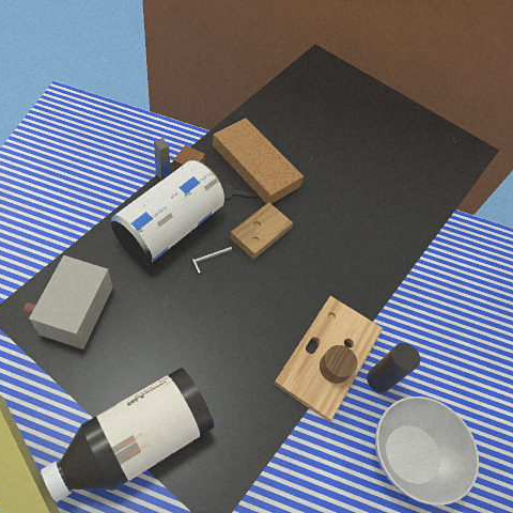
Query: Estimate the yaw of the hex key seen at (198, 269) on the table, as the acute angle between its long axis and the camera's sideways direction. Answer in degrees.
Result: About 26 degrees
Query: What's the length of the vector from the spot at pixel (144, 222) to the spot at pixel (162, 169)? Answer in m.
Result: About 0.117 m
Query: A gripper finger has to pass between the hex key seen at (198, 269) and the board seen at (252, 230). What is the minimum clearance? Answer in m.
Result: About 0.009 m
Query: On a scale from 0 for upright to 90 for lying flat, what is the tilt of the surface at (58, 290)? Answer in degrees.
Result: About 90 degrees
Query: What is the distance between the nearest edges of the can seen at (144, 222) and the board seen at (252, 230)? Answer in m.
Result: About 0.030 m
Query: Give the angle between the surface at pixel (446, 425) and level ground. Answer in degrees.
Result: About 59 degrees
